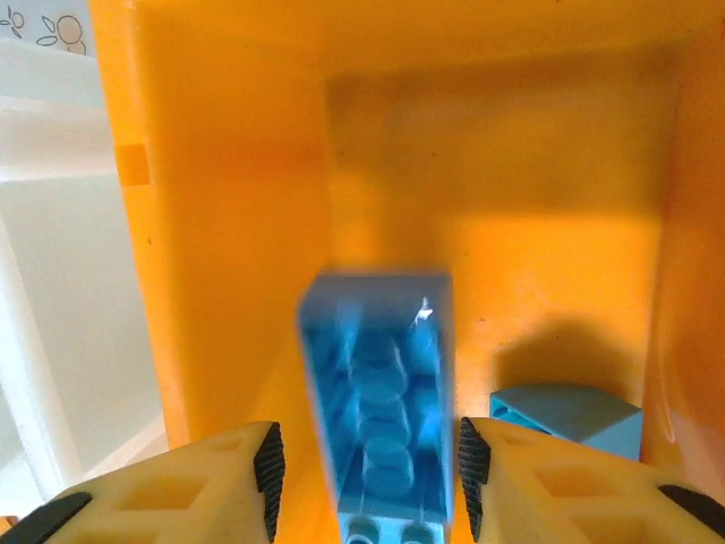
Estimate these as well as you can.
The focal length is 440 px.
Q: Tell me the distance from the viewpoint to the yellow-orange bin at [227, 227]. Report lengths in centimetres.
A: ~9.5 cm
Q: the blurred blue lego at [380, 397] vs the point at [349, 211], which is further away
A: the point at [349, 211]
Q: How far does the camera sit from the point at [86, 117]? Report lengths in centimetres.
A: ~11.3 cm
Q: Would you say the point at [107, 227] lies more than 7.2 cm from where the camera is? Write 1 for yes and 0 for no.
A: 1
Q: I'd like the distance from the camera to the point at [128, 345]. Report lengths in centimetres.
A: ~12.5 cm
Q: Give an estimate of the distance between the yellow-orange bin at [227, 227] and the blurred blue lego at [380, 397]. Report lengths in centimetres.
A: ~5.6 cm
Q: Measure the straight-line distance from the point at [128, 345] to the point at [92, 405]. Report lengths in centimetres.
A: ~1.8 cm
